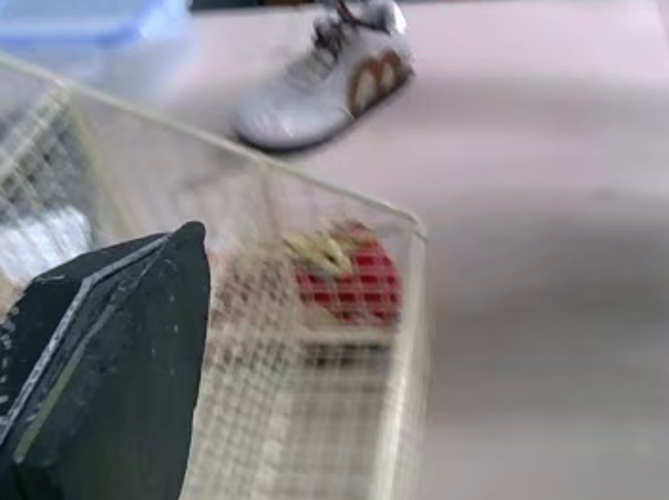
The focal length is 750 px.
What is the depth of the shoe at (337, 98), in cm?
55.8
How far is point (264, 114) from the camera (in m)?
0.55
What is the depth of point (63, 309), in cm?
7.0
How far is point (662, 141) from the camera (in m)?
0.51
